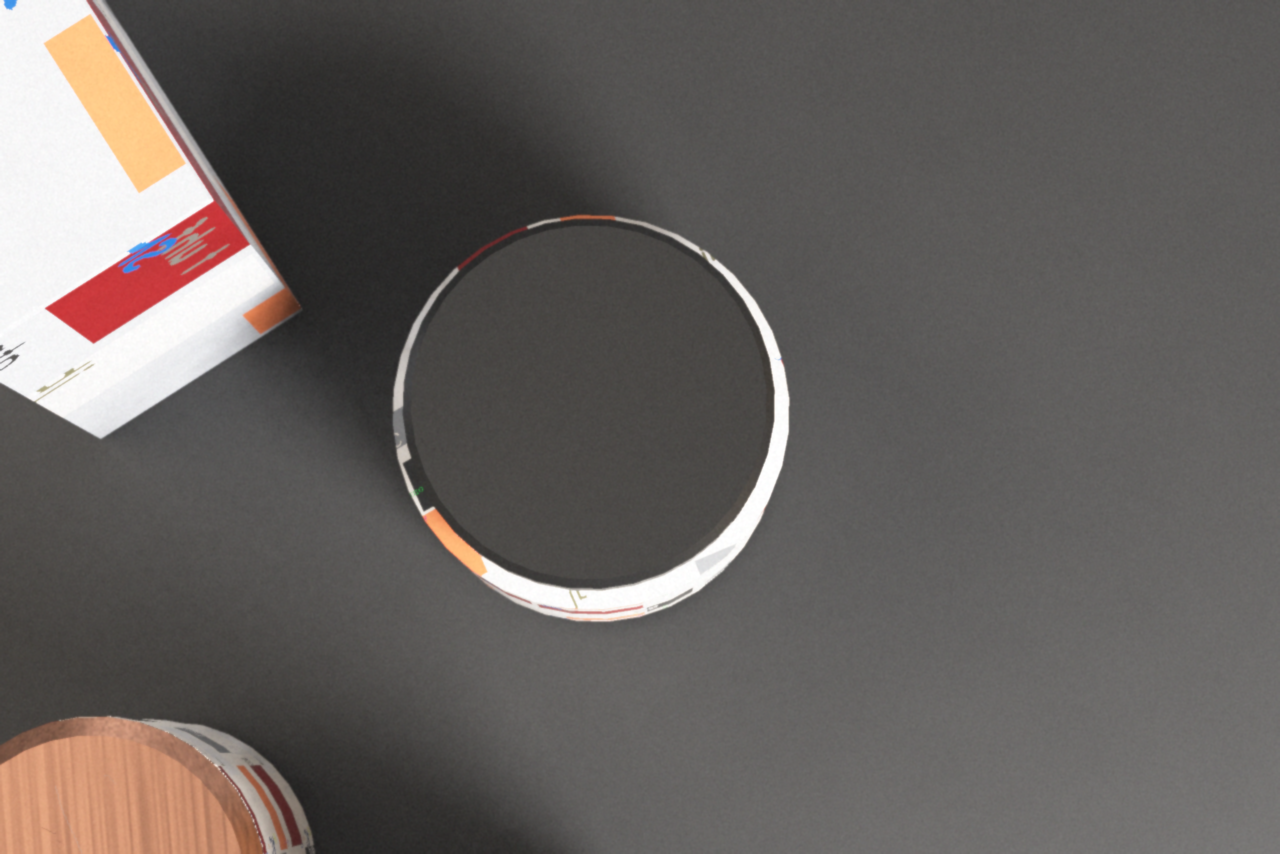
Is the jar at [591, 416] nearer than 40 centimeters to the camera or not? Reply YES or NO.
NO
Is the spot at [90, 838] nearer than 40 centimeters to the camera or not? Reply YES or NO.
NO
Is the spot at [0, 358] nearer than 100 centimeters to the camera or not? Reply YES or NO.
YES
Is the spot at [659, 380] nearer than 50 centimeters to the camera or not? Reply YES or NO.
NO
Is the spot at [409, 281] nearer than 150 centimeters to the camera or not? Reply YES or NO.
YES
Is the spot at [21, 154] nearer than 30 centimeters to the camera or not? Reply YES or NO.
NO
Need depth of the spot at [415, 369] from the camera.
72.7 centimeters
